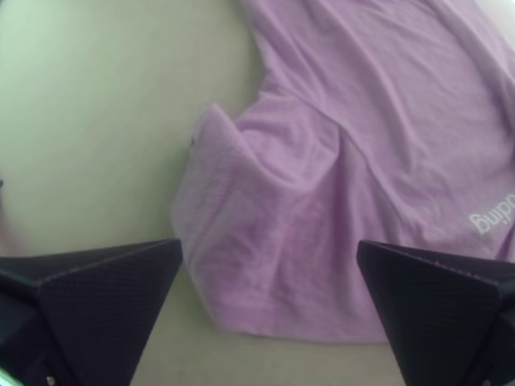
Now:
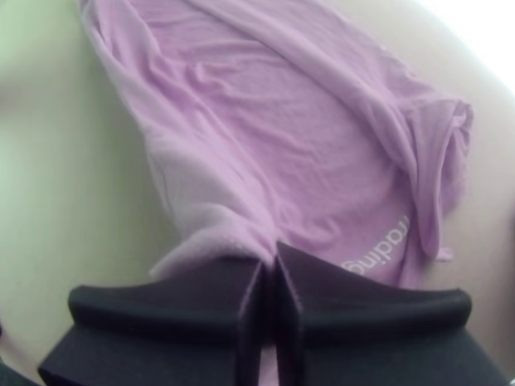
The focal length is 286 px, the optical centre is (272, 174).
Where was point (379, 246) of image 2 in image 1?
[500, 205]
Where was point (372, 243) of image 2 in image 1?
[495, 201]
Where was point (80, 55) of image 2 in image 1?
out of view
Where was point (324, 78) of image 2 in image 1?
[467, 40]
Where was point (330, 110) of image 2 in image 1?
[469, 69]
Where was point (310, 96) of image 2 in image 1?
[454, 50]
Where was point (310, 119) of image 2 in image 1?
[455, 68]
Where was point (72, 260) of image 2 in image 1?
[153, 124]
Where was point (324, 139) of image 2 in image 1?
[465, 90]
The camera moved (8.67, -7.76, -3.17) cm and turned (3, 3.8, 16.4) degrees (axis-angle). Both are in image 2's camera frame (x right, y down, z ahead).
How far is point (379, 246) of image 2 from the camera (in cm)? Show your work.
In image 1: (500, 205)
Lens distortion: too large to triangulate
Depth by eye ≈ 22.3 cm
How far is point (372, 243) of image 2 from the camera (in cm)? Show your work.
In image 1: (495, 201)
Lens distortion: too large to triangulate
Depth by eye ≈ 22.6 cm
